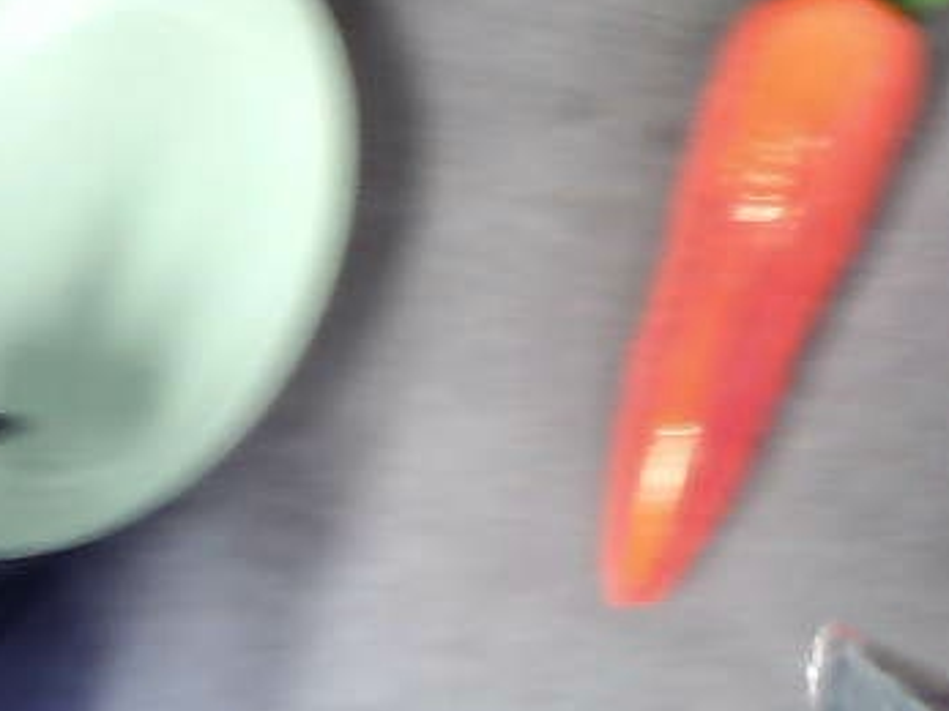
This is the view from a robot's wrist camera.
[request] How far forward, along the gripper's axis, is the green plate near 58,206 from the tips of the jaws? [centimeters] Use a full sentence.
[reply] Along the gripper's pointing direction, the green plate near 58,206 lies ahead of the fingertips by 26.2 cm.
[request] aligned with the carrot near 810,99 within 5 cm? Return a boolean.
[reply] false
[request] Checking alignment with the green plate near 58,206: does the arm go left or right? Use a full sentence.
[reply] Horizontally, the green plate near 58,206 is offset from the gripper to the left.
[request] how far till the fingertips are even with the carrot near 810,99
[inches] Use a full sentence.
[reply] The approach depth from the fingertips to the carrot near 810,99 is about 6.0 in.
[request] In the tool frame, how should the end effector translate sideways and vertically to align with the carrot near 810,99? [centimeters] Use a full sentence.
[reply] To center the carrot near 810,99 on the tool axis, the gripper moves 8.7 cm right and 4.2 cm up.
